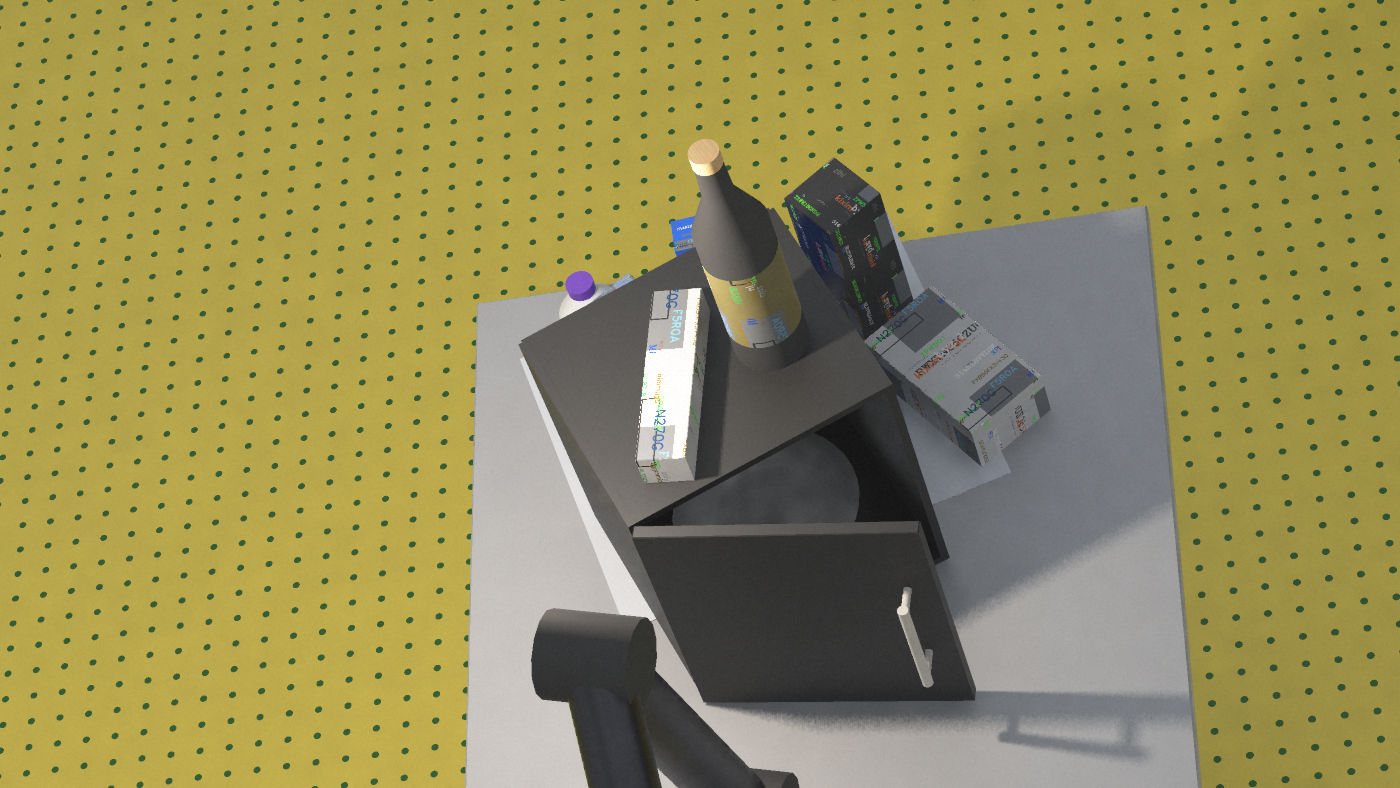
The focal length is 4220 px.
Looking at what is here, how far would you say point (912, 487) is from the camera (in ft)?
13.910

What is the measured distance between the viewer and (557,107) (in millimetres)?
5632

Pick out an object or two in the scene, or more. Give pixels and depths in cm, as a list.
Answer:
- box (850, 245): 436.7 cm

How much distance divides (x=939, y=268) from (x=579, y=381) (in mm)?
547

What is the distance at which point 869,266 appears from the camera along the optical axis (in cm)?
441.1

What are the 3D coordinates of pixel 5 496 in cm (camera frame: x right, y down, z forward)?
(-89.9, 13.3, 546.5)

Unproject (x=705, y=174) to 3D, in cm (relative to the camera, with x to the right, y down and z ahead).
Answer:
(0.5, -20.2, 389.4)

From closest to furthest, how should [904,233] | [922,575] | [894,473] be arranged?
[922,575] < [894,473] < [904,233]

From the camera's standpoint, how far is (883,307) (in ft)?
14.667

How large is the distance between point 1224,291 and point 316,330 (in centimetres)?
118.5

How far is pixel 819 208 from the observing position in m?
4.355

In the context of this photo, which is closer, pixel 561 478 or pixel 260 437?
pixel 561 478

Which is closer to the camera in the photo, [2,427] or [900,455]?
[900,455]

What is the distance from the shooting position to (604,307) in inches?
165.34

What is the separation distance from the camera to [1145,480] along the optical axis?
169.98 inches

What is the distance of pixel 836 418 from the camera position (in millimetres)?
4066

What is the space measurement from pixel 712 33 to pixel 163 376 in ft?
2.826

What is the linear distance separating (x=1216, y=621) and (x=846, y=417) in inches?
28.57
